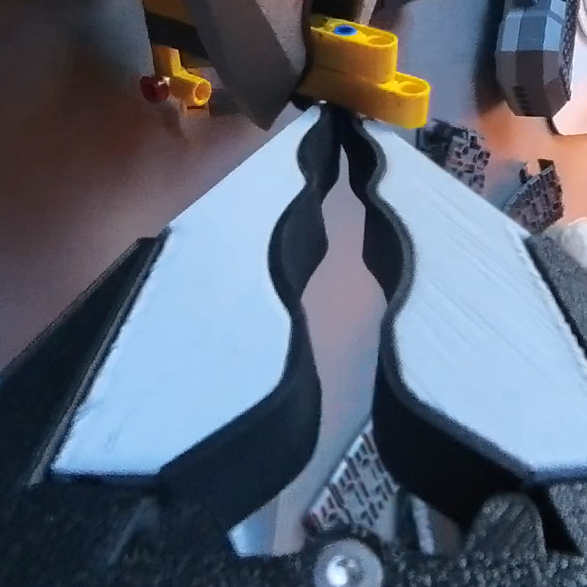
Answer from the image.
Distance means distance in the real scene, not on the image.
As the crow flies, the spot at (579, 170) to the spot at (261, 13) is forty-two centimetres.
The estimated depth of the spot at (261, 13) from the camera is ten centimetres.
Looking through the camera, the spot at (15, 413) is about eight centimetres away.
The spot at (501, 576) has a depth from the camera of six centimetres.
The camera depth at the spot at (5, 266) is fifteen centimetres.
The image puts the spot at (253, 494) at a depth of eight centimetres.
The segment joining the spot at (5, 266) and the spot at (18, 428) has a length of nine centimetres.
